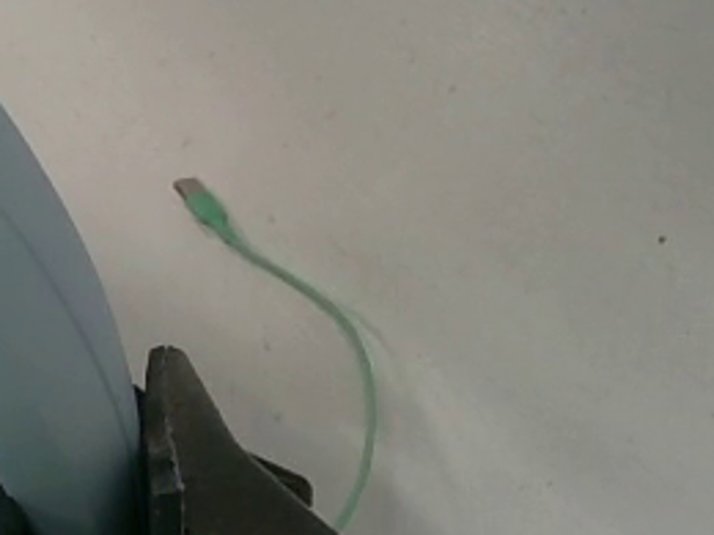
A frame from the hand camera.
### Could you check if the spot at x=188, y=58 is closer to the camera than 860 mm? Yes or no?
yes

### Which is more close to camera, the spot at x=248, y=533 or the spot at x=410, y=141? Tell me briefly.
The spot at x=248, y=533.

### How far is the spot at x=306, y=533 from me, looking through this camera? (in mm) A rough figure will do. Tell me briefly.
Somewhere near 86 mm.

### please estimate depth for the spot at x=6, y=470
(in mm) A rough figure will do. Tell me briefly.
I'd say 90 mm.

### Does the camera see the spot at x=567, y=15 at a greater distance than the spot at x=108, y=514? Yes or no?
yes

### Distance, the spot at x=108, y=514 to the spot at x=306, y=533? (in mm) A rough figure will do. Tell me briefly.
That's roughly 22 mm.

